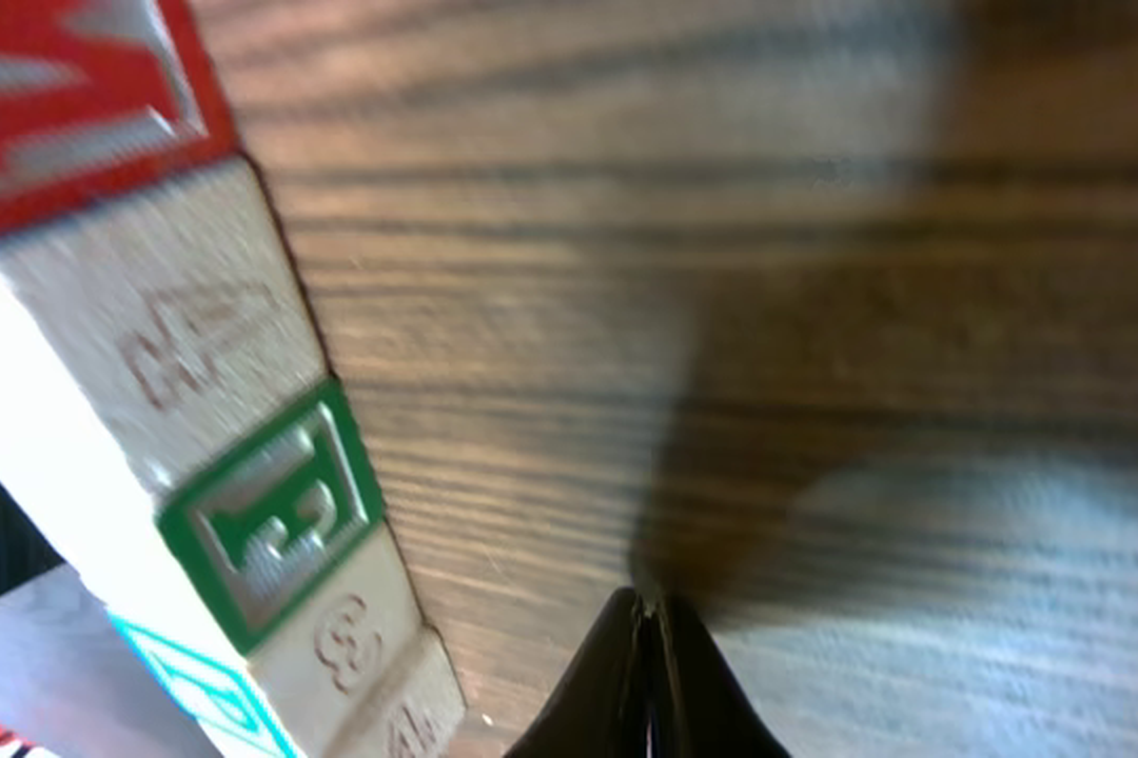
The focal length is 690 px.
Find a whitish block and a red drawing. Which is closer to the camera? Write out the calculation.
Whitish block: pixel (405, 723), depth ~ 12.9 cm
Red drawing: pixel (203, 316), depth ~ 7.7 cm
Compare the depths: 7.7 < 12.9
Closer to the camera: red drawing
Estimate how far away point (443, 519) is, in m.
0.11
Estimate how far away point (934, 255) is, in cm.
5.6
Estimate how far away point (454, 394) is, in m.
0.09
